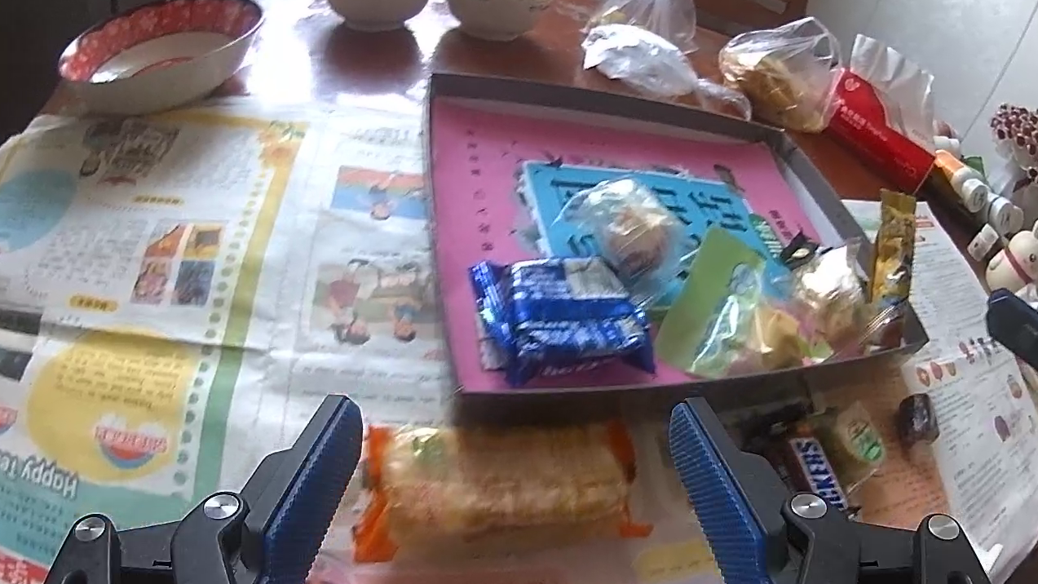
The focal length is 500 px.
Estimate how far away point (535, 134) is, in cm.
33.0
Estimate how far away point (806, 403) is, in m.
0.242
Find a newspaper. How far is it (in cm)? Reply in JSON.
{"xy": [143, 303], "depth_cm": 18.7}
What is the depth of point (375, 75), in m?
0.371
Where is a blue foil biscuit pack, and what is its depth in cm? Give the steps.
Pixel: (555, 314)
Edges: (482, 325), (640, 310)
Span in the image = sqrt((640 - 482)^2 + (325 - 310)^2) = 159 px
Actual span: about 6.8 cm
Depth = focal length * actual span / span in the image = 500 * 6.8 / 159 = 21.4 cm
